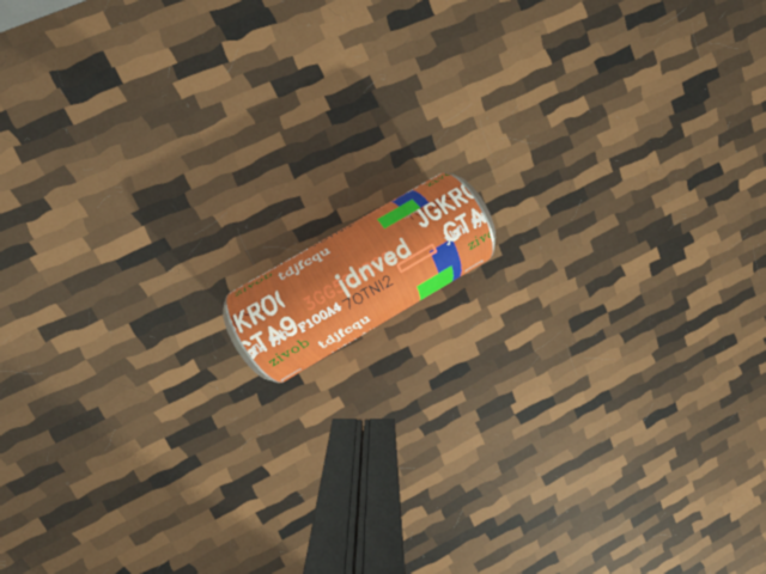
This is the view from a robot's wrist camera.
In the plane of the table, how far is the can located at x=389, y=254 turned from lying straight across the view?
30°
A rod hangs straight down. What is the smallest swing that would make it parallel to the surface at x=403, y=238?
72°
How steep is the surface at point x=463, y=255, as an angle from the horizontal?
31°
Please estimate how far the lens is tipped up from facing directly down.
10°
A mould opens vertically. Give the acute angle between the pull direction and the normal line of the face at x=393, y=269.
3°
